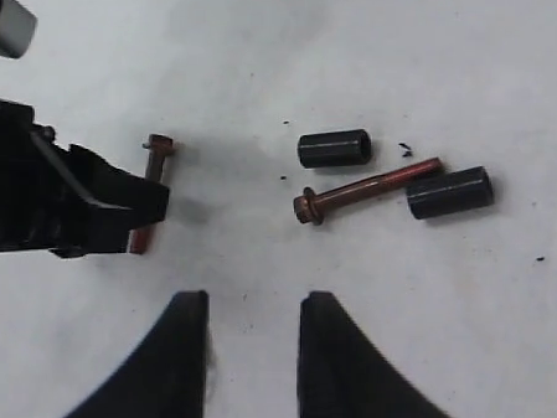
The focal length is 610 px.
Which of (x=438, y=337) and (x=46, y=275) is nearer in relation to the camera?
(x=438, y=337)

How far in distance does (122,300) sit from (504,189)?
22.9 centimetres

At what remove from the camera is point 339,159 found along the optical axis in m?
0.304

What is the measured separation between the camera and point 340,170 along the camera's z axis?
31.5cm

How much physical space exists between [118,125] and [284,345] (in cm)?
19.3

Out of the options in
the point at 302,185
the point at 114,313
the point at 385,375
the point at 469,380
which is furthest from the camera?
the point at 114,313

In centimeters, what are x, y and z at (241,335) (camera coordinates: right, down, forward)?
(-2.0, 6.7, 32.6)

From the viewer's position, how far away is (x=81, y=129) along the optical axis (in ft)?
1.394

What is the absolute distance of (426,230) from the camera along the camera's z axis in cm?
28.7

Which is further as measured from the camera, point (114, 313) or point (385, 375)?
point (114, 313)

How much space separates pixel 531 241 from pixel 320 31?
159 mm

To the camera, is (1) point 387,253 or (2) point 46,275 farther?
(2) point 46,275

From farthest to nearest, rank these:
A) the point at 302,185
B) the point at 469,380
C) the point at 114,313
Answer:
the point at 114,313 > the point at 302,185 > the point at 469,380

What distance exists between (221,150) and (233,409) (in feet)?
0.472

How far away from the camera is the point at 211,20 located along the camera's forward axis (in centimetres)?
38.3

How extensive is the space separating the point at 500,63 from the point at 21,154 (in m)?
0.221

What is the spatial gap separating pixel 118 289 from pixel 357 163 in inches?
6.83

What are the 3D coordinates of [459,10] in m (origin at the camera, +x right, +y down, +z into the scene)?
(0.089, -0.098, 0.300)

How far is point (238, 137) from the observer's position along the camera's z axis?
35.3cm

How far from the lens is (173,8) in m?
0.403

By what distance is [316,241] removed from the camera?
31.4 centimetres

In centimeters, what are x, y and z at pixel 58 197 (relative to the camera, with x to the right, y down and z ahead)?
(-10.2, -0.5, 27.7)

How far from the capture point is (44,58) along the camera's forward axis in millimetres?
465
